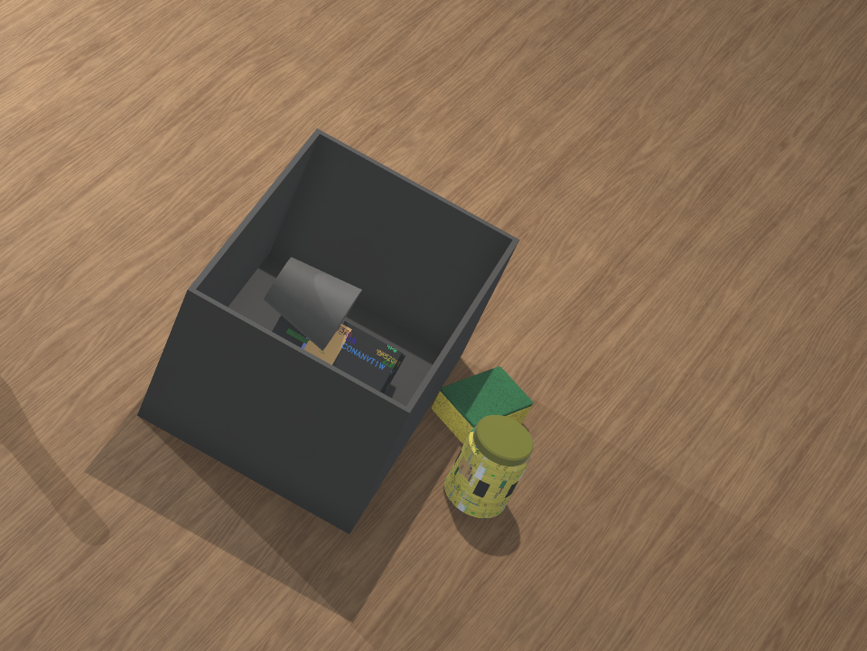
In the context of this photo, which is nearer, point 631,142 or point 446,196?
point 446,196

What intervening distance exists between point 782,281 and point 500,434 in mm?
793

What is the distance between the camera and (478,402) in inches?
135.45

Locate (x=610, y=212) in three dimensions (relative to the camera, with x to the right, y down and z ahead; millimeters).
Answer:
(261, -167, 3907)

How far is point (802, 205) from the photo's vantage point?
13.424 ft

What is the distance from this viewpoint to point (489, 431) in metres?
3.296

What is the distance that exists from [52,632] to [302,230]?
766mm

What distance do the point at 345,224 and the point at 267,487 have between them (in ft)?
1.374

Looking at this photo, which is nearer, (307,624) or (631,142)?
(307,624)

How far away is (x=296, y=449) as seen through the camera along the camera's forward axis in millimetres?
3203

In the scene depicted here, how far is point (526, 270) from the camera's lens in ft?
12.266

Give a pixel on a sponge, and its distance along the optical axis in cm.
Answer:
[480, 401], 344.3 cm

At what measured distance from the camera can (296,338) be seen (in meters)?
3.358

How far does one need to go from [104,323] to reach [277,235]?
0.301 metres

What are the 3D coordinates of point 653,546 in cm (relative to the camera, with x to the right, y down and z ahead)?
(28.4, 28.5, 342.3)

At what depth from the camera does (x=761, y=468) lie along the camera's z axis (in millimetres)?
3609

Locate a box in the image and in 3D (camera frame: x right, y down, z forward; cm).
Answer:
(350, 353), at (-10.5, 3.5, 335.4)

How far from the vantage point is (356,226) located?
3489mm

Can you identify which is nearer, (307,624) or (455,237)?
(307,624)
